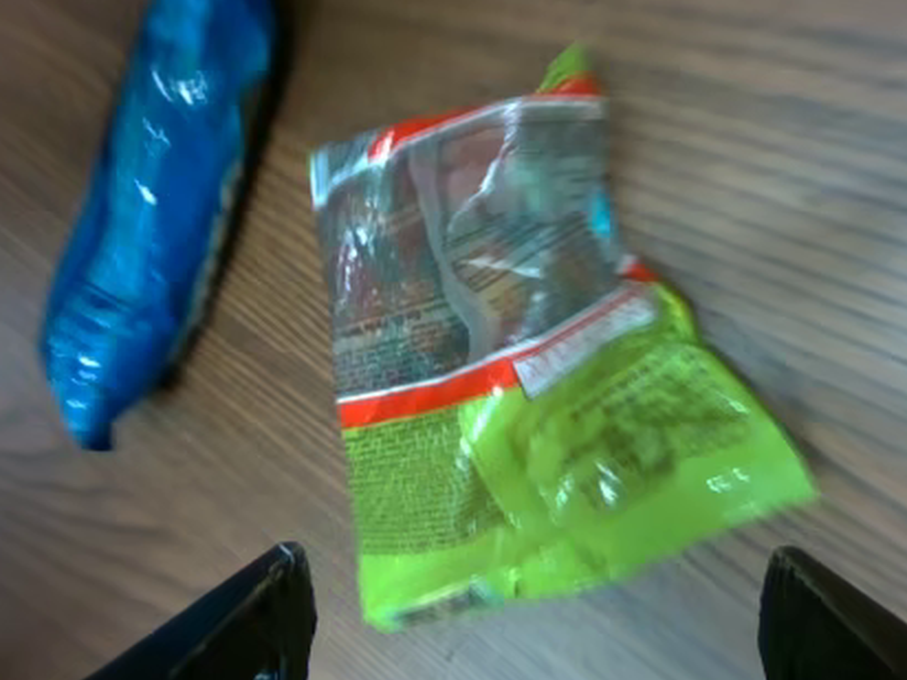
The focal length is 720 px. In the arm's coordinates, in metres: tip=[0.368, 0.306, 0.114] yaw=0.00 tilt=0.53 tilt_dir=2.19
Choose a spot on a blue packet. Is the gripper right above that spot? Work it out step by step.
Blue packet: pixel (130, 289)
Where the gripper would land: (661, 449)
Offset right in the image: about -0.180 m
Offset up in the image: about 0.045 m
Image right, in the arm's axes = (cos(yaw), sin(yaw)) = (cos(0.00), sin(0.00)) = (1.000, 0.000)
Image up, in the arm's axes = (-sin(yaw), cos(yaw)) = (0.000, 1.000)
Move = offset right * image right + offset up * image up = -0.180 * (1.000, 0.000) + 0.045 * (0.000, 1.000) = (-0.180, 0.045) m
Goal = tip + move = (0.368, 0.306) + (-0.180, 0.045) = (0.188, 0.351) m
Distance to move = sqrt((-0.180)^2 + 0.045^2) = 0.186 m
Lined up (within 0.02 m)? 0.186 >= 0.02, so no
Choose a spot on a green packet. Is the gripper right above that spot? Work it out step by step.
Green packet: pixel (566, 445)
Where the gripper would land: (661, 449)
Offset right in the image: about -0.025 m
Offset up in the image: about 0.001 m
Image right, in the arm's axes = (cos(yaw), sin(yaw)) = (cos(0.00), sin(0.00)) = (1.000, 0.000)
Image up, in the arm's axes = (-sin(yaw), cos(yaw)) = (0.000, 1.000)
Move = offset right * image right + offset up * image up = -0.025 * (1.000, 0.000) + 0.001 * (0.000, 1.000) = (-0.025, 0.001) m
Goal = tip + move = (0.368, 0.306) + (-0.025, 0.001) = (0.343, 0.307) m
Distance to move = sqrt((-0.025)^2 + 0.001^2) = 0.025 m
Lined up (within 0.02 m)? 0.025 >= 0.02, so no
